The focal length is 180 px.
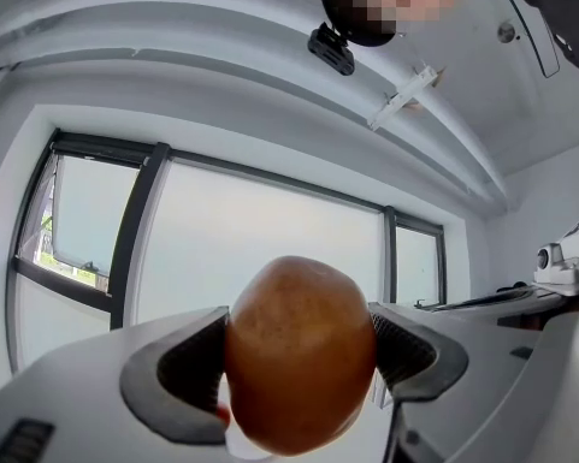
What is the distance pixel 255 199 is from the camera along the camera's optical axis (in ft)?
3.520

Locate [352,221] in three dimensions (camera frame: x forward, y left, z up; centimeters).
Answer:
(130.2, -46.6, 6.9)

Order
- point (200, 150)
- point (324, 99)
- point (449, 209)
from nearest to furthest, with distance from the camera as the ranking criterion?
point (324, 99) < point (200, 150) < point (449, 209)

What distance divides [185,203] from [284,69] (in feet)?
2.710

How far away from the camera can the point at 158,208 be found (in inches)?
34.21

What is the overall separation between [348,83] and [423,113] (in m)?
0.512

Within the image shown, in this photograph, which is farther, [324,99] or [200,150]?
[200,150]

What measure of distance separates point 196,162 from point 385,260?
1.466 meters

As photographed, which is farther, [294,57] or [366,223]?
[366,223]

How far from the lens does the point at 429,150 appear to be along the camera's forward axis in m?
0.892

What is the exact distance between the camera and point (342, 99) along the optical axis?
0.696 meters

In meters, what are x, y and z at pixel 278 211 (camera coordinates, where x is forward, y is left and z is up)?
(1.112, 0.068, 0.126)

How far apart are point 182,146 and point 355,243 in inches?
50.43

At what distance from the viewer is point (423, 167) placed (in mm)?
1126

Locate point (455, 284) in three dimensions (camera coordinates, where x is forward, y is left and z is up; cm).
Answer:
(139.1, -165.1, -57.0)

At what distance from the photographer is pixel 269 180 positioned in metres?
1.076

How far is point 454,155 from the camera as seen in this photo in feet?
2.952

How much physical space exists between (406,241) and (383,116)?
1115 millimetres

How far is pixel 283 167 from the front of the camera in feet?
3.276

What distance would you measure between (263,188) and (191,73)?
2.420 feet

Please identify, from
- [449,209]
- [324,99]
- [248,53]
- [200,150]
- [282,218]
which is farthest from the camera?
[449,209]

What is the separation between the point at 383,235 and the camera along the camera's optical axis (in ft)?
4.446
